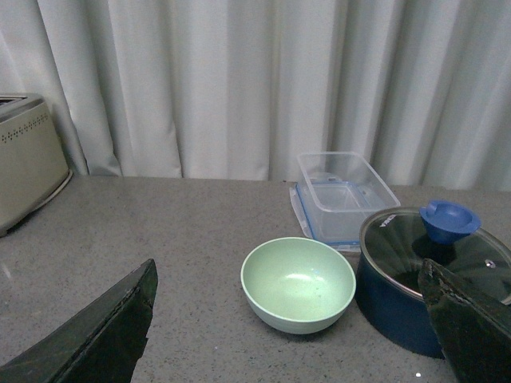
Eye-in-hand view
Q: width of the green bowl? (in centimetres) Answer in JSON.
A: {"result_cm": 13.6}
